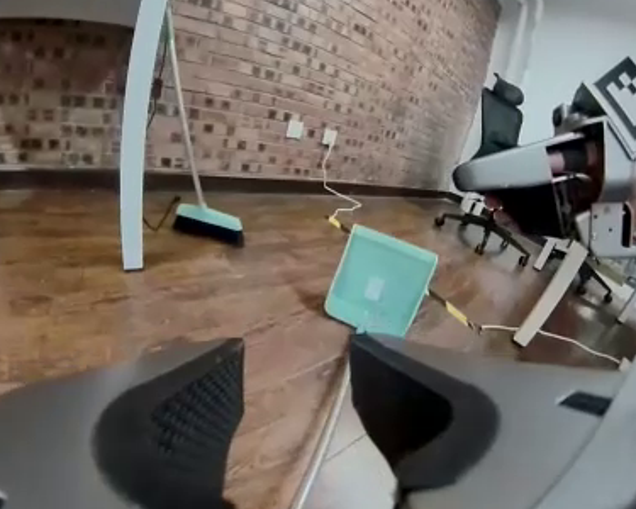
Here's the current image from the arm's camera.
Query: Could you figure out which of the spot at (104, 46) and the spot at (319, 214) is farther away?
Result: spot at (319, 214)
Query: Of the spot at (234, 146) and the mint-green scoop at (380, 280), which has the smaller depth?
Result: mint-green scoop at (380, 280)
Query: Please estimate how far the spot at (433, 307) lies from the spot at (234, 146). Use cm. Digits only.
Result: 105.5
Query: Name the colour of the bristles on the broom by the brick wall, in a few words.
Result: Black
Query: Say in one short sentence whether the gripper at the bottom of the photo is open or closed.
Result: The gripper is open.
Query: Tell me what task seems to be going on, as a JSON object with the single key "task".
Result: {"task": "handling a dustpan, perhaps to sweep the floor"}
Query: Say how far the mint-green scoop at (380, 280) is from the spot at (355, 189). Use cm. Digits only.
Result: 116.5
